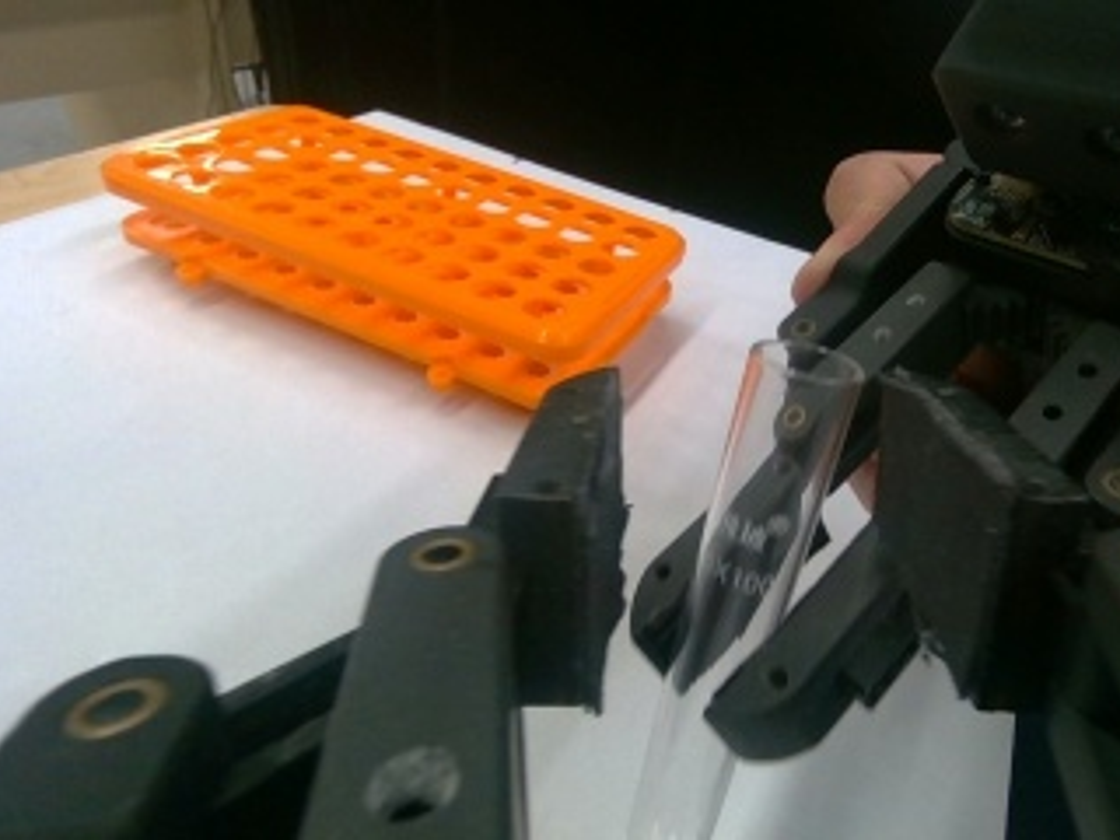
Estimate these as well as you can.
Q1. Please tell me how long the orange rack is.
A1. 9.8 inches end to end.

